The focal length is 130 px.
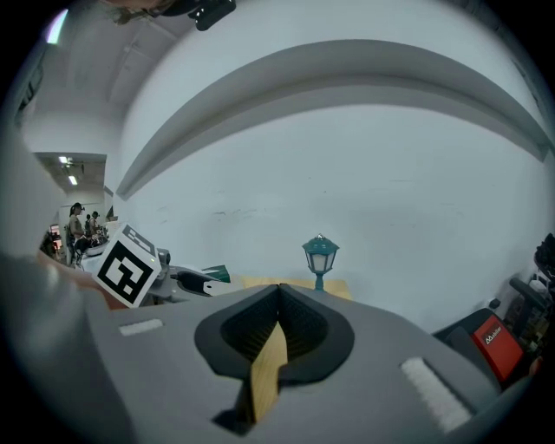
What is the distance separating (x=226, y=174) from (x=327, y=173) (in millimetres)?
401

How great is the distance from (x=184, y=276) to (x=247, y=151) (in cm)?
46.6

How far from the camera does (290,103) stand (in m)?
0.388

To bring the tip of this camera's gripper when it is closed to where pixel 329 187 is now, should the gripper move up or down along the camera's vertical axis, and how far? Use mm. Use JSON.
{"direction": "up", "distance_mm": 156}

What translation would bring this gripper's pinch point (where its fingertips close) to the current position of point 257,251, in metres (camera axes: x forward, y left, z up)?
(0.411, 0.079, -0.076)

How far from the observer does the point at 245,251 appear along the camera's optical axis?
539mm

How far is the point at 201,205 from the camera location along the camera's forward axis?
0.599 meters

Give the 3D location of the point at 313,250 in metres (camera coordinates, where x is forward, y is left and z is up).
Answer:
(0.260, -0.070, -0.062)

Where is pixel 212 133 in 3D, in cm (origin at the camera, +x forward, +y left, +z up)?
(52.2, 32.3, 41.9)

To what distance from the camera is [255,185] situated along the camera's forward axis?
1.579 ft

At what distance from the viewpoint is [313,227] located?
430 millimetres

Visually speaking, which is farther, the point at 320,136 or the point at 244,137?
the point at 244,137

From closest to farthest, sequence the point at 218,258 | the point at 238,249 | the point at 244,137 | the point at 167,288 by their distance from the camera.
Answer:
the point at 167,288 < the point at 244,137 < the point at 238,249 < the point at 218,258

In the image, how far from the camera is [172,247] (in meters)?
0.778

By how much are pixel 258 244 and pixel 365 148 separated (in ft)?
1.657

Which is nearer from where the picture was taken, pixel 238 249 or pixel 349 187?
pixel 349 187

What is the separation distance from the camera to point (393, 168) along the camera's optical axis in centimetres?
31.4

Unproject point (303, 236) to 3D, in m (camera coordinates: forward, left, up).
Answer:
(0.446, -0.083, -0.056)

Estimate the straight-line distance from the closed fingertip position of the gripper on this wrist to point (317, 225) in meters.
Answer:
0.346

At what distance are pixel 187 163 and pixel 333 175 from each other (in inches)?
28.85

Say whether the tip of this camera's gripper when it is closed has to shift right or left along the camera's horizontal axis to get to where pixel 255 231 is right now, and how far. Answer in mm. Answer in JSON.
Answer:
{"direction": "left", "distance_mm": 87}

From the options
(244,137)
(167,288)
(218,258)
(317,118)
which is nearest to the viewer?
(167,288)

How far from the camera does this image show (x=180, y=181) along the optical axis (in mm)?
644

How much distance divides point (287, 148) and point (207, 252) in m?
0.620

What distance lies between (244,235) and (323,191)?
34.6 centimetres

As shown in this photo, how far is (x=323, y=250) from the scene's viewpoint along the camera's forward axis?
253mm

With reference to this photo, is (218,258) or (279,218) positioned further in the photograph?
(218,258)
